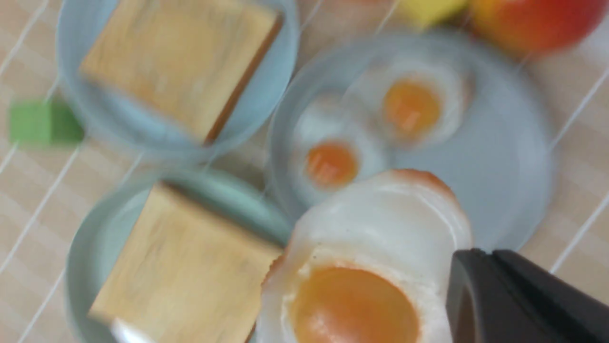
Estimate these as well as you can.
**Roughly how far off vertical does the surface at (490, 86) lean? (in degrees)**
40 degrees.

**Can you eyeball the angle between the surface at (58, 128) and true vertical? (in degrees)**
1 degree.

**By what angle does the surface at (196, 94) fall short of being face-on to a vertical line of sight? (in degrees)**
1 degree.

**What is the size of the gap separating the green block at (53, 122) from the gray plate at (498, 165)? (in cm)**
15.4 cm.

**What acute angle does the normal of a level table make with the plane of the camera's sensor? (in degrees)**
80 degrees.

